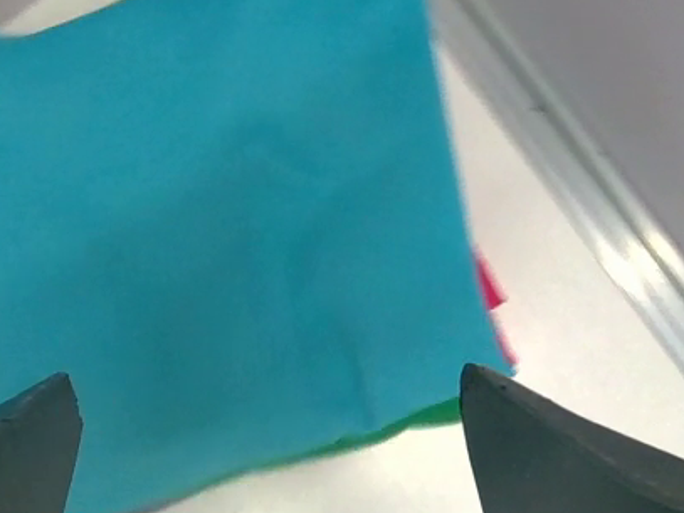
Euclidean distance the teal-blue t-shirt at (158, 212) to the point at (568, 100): 0.244 m
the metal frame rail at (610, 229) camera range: 0.370 m
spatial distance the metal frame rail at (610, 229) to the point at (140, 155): 0.253 m
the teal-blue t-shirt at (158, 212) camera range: 0.251 m
